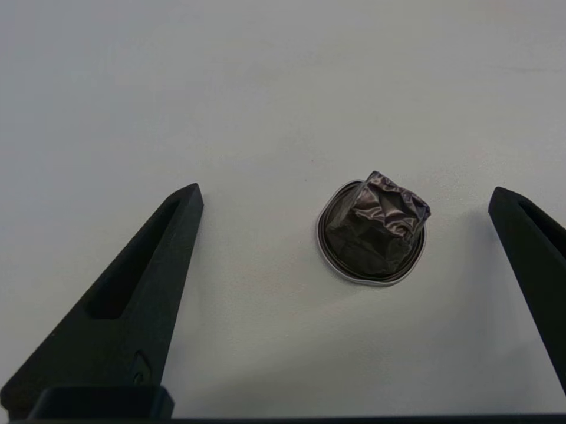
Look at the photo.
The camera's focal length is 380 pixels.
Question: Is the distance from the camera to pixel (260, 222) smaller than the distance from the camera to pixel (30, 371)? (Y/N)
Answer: N

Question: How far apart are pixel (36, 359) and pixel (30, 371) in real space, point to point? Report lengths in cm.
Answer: 0.2

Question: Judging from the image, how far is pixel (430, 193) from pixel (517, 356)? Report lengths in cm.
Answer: 5.9

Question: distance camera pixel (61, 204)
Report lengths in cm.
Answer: 13.2

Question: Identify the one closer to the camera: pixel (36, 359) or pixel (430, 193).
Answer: pixel (36, 359)

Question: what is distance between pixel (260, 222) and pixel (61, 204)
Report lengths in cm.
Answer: 6.5

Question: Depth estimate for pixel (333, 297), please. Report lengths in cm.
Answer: 11.9

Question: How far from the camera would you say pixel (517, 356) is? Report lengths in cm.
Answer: 11.1

